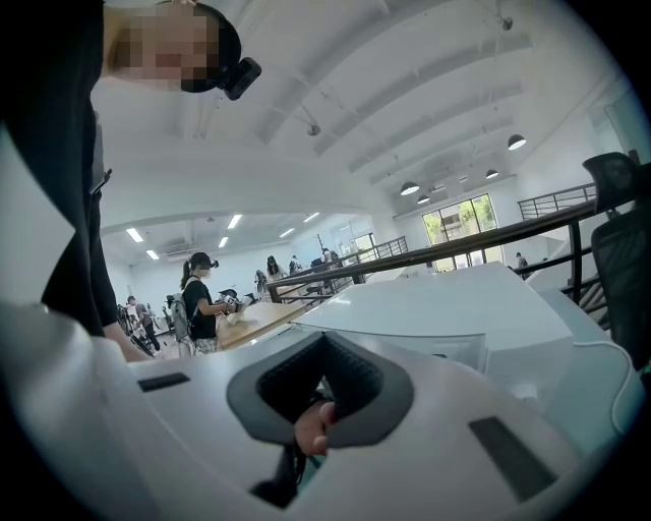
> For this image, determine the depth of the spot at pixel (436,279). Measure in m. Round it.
0.3 metres.
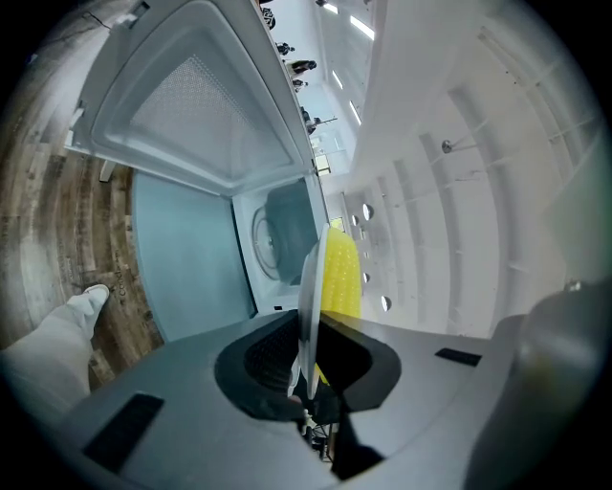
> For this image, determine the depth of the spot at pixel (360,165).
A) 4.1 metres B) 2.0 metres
A
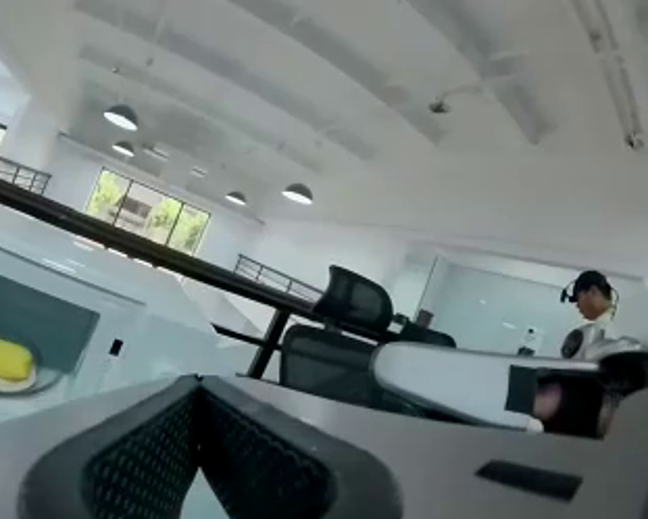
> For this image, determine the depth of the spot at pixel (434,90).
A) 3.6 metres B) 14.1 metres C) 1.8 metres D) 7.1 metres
A
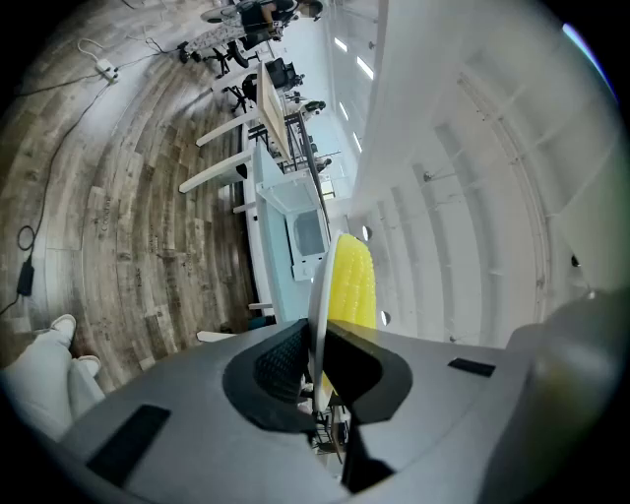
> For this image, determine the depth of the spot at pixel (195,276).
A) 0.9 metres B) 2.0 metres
A
